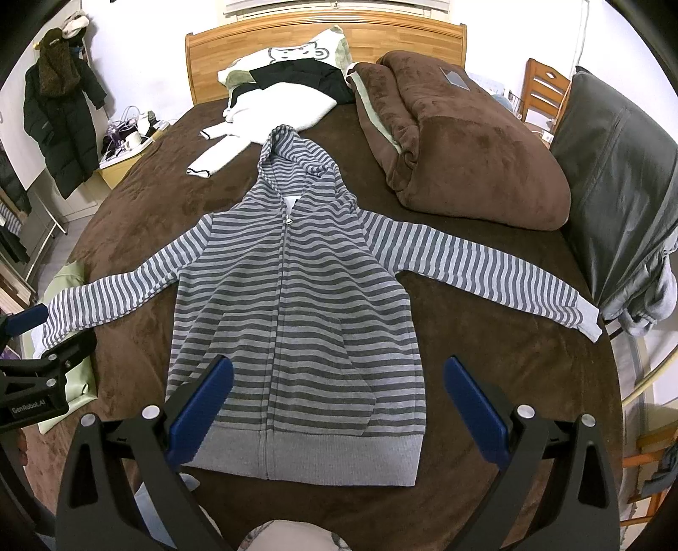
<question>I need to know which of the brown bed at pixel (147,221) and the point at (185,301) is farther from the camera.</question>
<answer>The brown bed at pixel (147,221)</answer>
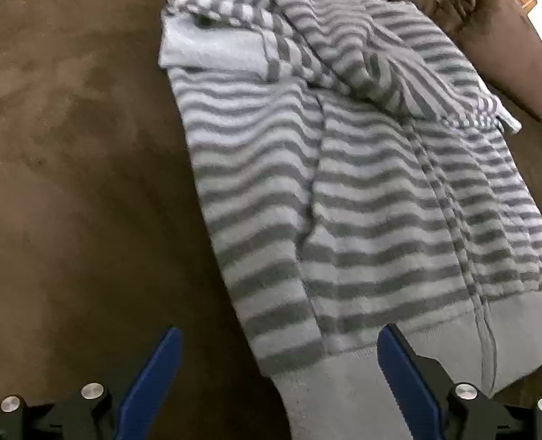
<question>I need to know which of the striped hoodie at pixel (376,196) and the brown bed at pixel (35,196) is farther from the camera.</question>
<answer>The striped hoodie</answer>
